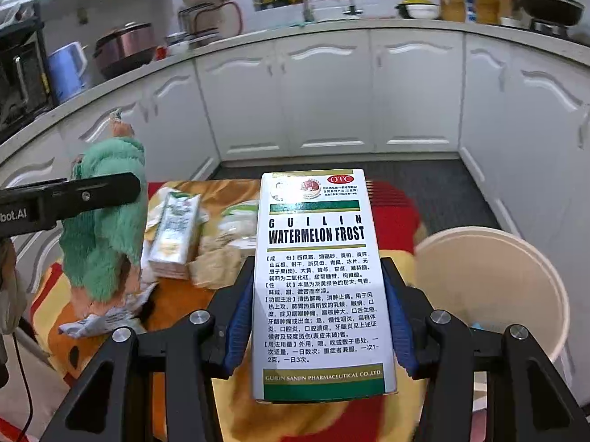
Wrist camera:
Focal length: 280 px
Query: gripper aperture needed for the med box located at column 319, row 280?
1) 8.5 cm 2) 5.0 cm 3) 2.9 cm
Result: 2
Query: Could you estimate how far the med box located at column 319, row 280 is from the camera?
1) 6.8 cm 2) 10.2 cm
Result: 2
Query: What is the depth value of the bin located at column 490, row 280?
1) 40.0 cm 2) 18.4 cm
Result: 1
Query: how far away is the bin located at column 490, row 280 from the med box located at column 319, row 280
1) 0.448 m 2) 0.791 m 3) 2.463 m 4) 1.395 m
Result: 1
